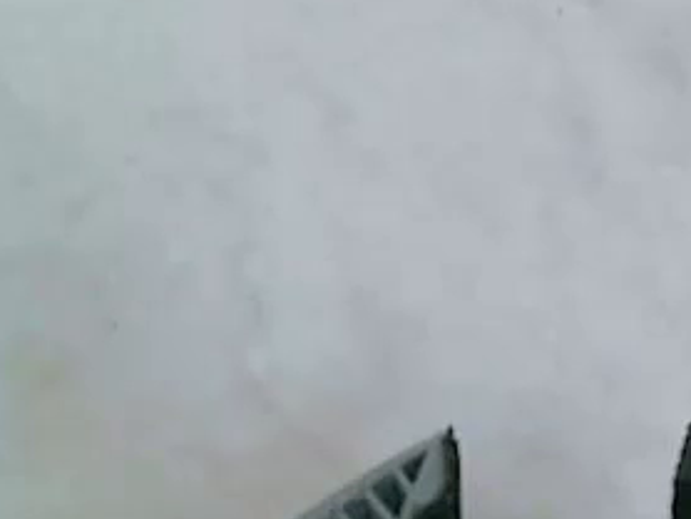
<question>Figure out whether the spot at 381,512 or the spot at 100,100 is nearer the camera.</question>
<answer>the spot at 381,512</answer>
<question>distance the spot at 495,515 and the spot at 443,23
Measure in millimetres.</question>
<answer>around 74 millimetres</answer>
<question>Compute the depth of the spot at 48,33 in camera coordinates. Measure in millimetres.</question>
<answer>around 201 millimetres</answer>
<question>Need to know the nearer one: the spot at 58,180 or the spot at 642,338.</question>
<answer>the spot at 642,338</answer>
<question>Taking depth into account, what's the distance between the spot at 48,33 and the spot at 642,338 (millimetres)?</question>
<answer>around 114 millimetres</answer>
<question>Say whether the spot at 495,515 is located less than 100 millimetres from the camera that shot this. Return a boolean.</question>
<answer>false</answer>
